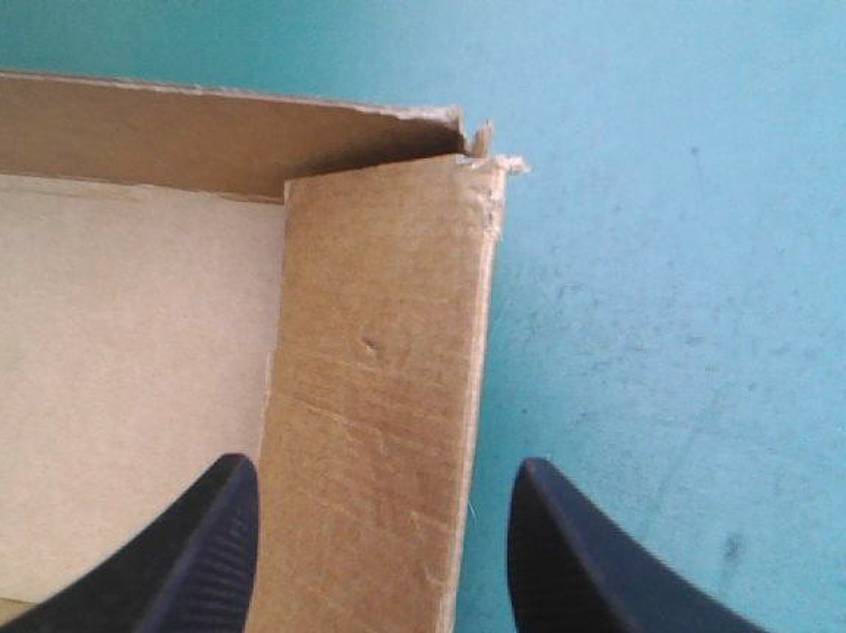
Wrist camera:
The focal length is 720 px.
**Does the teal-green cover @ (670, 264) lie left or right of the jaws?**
Easy: right.

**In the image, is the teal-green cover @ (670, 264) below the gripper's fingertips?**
No.

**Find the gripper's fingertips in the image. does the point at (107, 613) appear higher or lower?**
The point at (107, 613) is lower in the image.

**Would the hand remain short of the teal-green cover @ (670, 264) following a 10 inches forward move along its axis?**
No.

